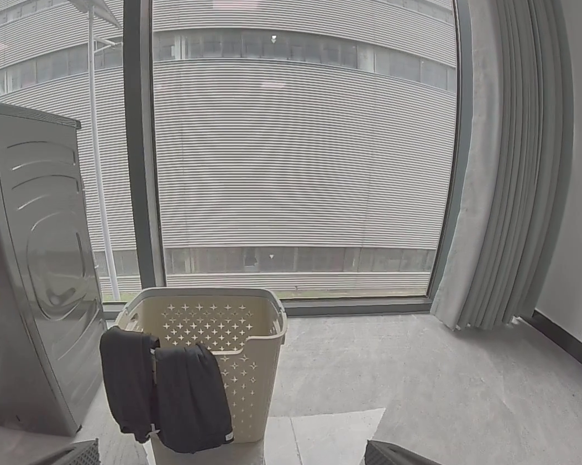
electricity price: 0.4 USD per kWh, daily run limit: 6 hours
Prompt: What's the depth to pixel (x=215, y=156)? (Unit: feet) Number only.
Response: 3.9

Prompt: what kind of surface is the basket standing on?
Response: It's standing on a pale grey floor.

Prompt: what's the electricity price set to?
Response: The electricity price is 0.4 USD per kWh.

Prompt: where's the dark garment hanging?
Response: over the basket's rim

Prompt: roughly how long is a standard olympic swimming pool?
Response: 50 metres

Prompt: Does the beige laundry basket located at (x=225, y=333) appear deeper in the image than pixel (x=418, y=211)? (yes/no)
Response: no

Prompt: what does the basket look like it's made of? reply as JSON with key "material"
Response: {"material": "plastic"}

Prompt: Find the real distance, not the image one, between the beige laundry basket located at (x=225, y=333) and pixel (x=477, y=306). (Unit: feet) Number only.
Response: 4.1

